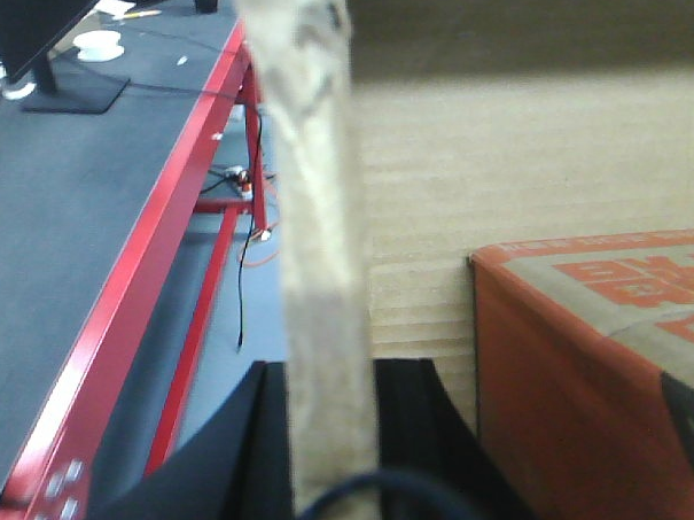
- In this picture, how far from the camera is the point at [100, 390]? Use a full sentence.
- The range from the camera to the point at [100, 390] is 621 mm.
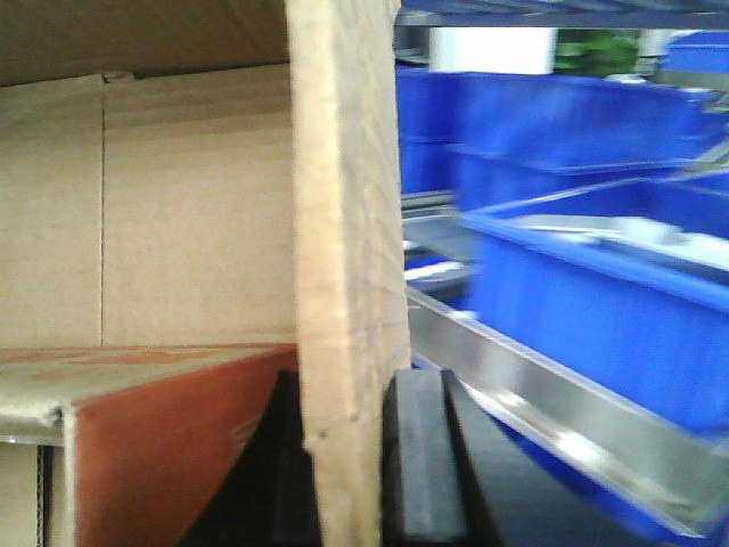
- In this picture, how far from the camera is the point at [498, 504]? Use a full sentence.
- The range from the camera to the point at [498, 504] is 65 mm.
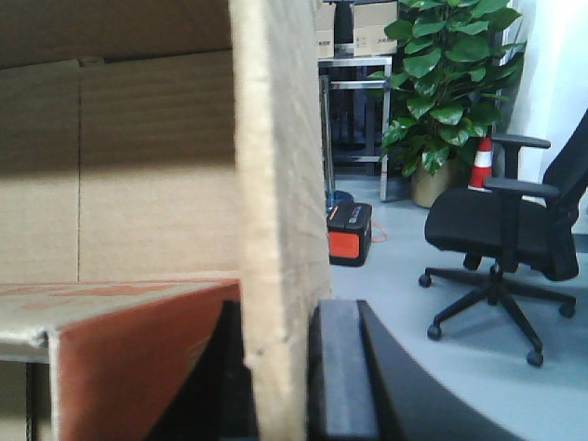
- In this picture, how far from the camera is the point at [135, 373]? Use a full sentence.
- The range from the camera to the point at [135, 373] is 133 mm.
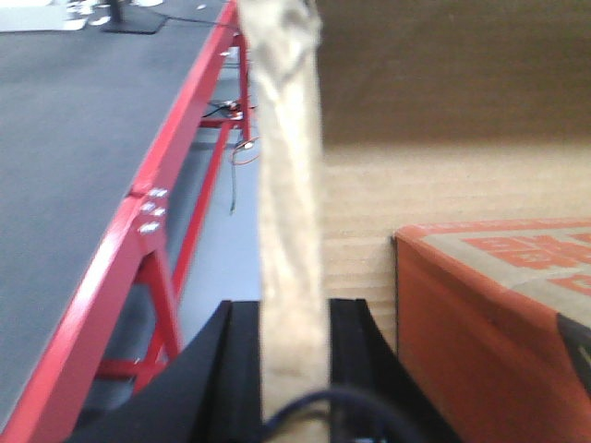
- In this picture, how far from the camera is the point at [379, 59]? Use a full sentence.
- The range from the camera to the point at [379, 59] is 242 mm.
